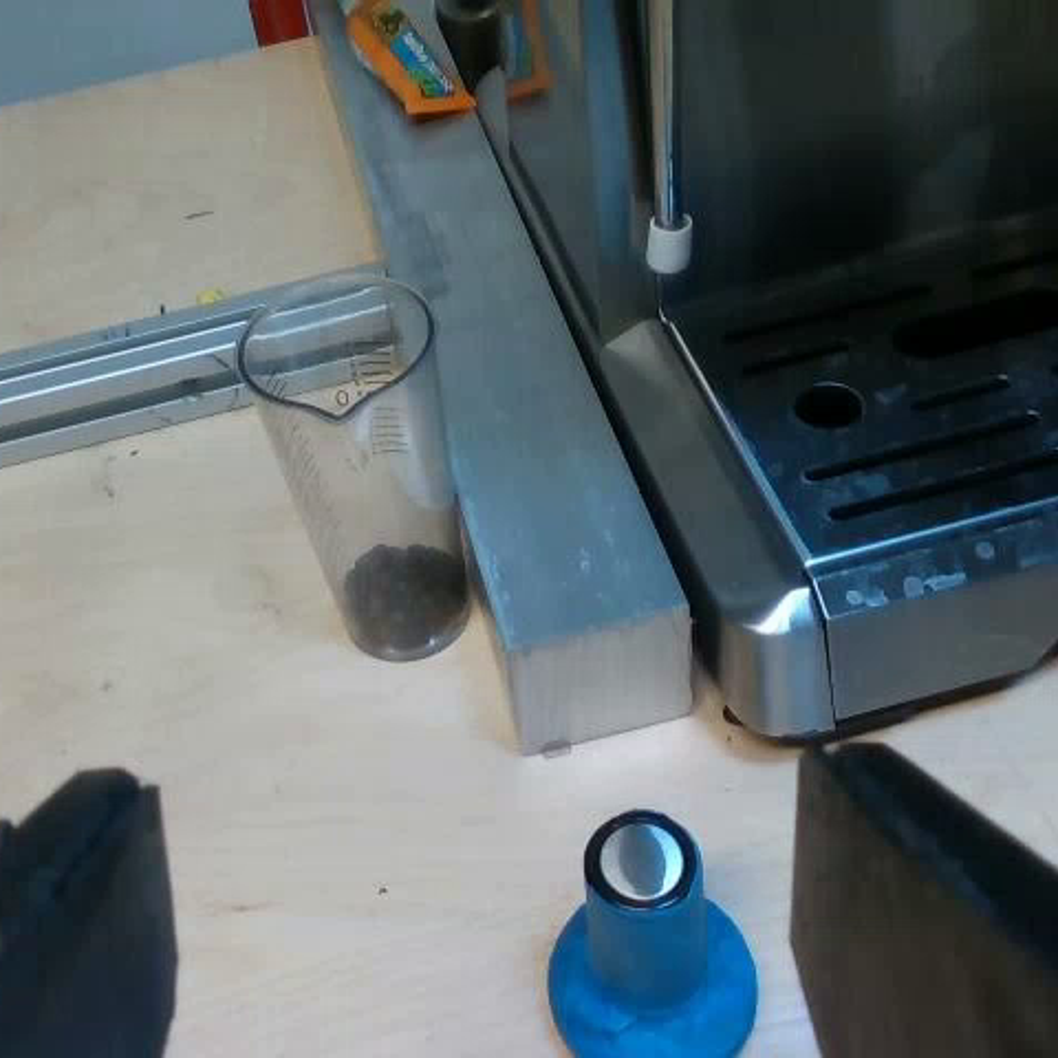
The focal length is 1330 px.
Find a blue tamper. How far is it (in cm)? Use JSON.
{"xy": [653, 975], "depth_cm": 29.4}
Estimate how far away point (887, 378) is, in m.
0.39
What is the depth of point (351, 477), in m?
0.35
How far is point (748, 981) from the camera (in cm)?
32.0
